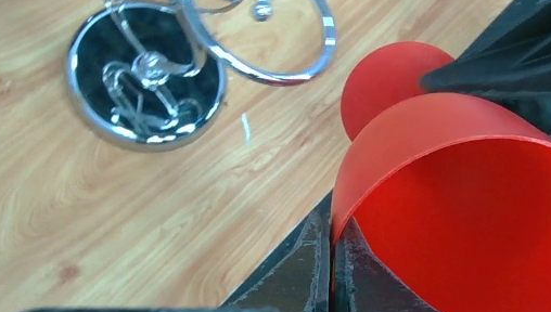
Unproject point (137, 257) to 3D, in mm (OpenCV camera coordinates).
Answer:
(-123, 92, 441)

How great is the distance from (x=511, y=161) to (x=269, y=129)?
36.0cm

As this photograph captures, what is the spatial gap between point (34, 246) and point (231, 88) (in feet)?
0.76

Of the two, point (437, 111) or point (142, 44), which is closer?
point (437, 111)

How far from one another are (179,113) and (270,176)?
11.1 cm

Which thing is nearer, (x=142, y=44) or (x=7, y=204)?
(x=7, y=204)

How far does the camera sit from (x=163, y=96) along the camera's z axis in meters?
0.46

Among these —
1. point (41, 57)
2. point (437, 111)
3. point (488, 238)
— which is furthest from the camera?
point (41, 57)

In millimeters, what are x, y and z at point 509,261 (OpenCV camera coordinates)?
(81, 37, 153)

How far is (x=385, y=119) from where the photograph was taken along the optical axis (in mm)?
143

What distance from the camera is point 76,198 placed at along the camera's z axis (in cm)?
43.6

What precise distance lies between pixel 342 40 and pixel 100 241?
340mm

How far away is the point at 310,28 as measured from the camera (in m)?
0.55

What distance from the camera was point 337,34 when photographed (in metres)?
0.56

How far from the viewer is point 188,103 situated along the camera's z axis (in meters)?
0.47

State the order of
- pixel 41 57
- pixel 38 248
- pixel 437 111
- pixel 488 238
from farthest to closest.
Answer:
1. pixel 41 57
2. pixel 38 248
3. pixel 488 238
4. pixel 437 111

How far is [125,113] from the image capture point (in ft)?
1.47

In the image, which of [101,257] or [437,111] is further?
[101,257]

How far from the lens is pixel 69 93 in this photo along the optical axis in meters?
0.45

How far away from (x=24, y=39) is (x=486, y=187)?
1.407ft

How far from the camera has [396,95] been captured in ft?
0.81

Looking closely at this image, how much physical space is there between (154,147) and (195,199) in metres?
0.06

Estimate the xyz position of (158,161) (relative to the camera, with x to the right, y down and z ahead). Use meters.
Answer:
(-0.109, 0.006, 0.465)
